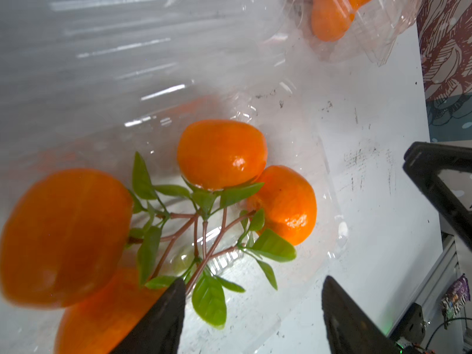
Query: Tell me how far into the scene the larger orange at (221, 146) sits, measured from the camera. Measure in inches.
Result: 4.7
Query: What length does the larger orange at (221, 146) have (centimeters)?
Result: 6.0
